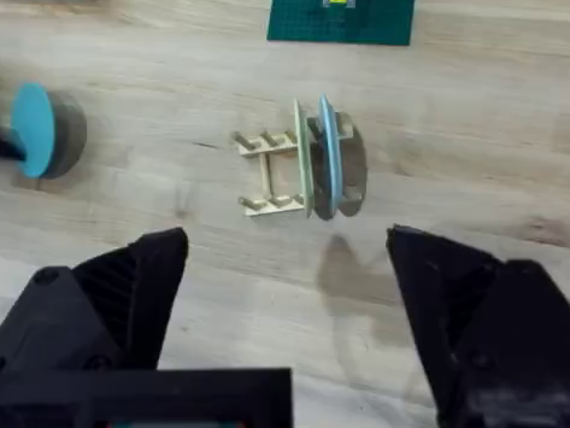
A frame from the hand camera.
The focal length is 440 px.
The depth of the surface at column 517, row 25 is 452 mm.
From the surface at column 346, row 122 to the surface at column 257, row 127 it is 101 mm.
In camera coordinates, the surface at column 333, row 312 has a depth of 466 mm.
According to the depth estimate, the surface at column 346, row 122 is 480 mm from the camera.
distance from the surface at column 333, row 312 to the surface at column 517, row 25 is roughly 354 mm
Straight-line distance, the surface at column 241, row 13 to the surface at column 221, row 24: 28 mm.
